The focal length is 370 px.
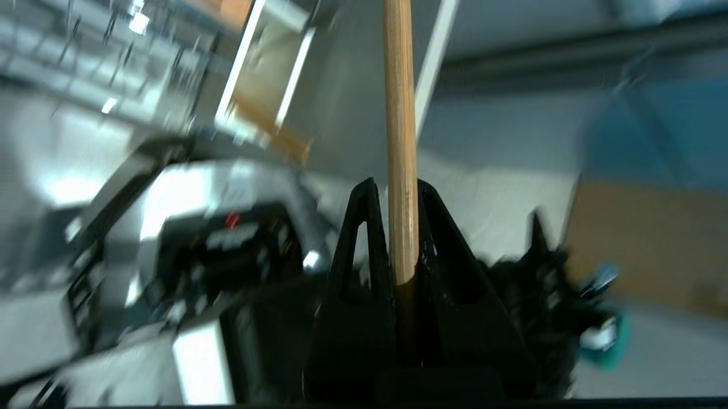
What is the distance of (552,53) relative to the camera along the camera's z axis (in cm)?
65.0

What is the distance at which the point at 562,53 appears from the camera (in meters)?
0.64

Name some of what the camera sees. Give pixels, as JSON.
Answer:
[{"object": "chopstick", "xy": [401, 113]}]
